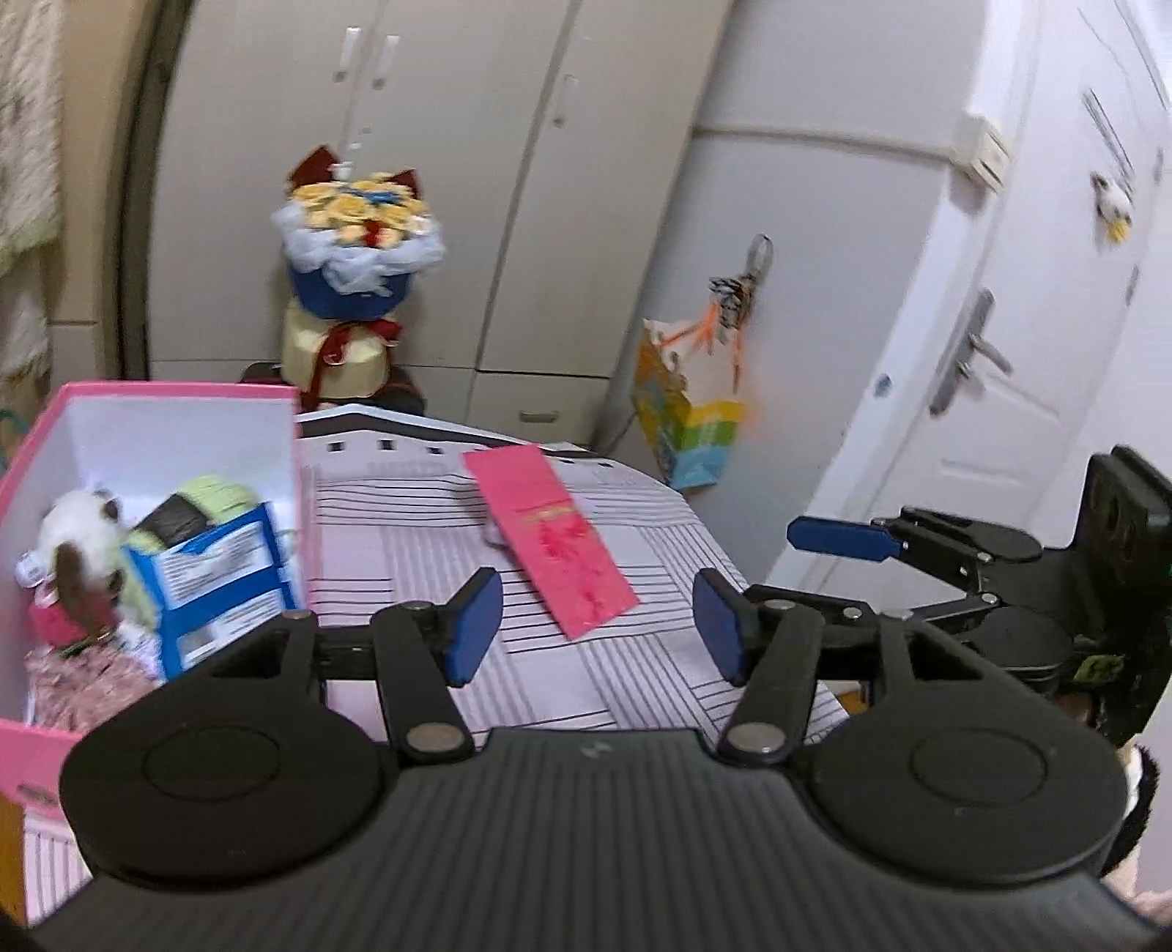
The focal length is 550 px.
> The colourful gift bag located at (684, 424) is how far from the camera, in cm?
About 87.4cm.
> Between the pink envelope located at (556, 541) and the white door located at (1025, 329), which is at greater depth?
The white door, it's more distant.
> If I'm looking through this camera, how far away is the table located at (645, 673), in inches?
I'd estimate 15.3in.
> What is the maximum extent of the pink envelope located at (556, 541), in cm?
Around 17.8cm long.
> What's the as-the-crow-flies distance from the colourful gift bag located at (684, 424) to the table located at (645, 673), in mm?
Close to 541mm.
